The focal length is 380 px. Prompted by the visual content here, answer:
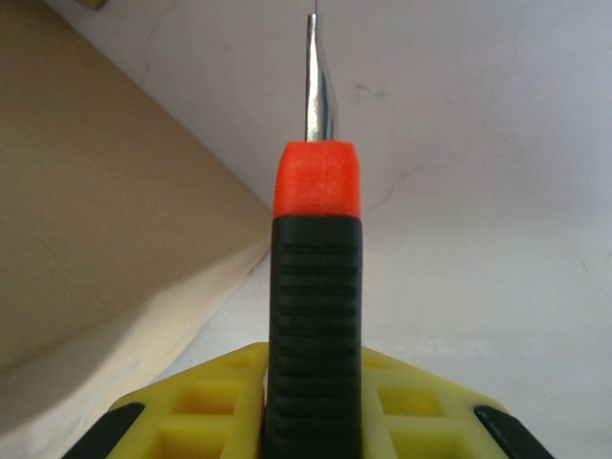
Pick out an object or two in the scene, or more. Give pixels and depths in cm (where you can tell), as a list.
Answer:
- cutter (316, 287): 5.9 cm
- carton (87, 221)

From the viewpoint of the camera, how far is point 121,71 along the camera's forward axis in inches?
9.01

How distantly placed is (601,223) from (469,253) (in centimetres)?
5.9

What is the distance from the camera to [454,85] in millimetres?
180

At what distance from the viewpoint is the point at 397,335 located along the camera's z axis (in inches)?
8.25

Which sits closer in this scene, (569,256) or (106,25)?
(569,256)

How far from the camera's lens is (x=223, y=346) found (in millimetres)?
244

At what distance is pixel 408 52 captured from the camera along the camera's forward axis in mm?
183

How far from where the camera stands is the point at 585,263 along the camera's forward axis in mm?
177

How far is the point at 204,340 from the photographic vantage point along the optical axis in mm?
247

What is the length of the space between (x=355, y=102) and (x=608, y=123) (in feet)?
0.37

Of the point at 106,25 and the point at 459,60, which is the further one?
the point at 106,25

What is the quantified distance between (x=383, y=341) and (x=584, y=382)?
3.92 inches

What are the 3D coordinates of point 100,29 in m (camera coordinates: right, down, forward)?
(-0.125, -0.123, 0.228)

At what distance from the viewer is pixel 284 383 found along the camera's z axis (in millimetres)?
56

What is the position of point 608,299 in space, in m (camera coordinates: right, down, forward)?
(0.145, 0.033, 0.177)

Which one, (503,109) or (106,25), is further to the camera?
(106,25)

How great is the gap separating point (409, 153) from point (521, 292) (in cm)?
9.0
